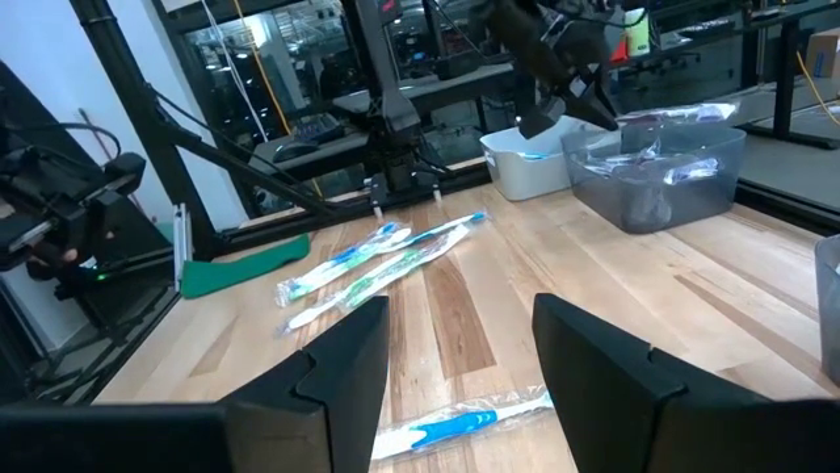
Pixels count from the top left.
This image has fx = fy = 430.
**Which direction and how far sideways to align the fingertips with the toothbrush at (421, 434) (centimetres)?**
1.6 cm left.

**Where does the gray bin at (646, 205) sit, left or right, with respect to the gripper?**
Right.

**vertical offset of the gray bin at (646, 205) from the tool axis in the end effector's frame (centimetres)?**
7.3 cm down.

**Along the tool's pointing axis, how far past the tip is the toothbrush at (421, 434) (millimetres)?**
131 mm.

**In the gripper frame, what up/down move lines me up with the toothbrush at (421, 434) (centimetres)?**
17.5 cm down.

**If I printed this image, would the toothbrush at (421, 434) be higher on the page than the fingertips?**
No.

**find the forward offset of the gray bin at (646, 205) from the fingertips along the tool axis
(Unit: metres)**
0.342 m.

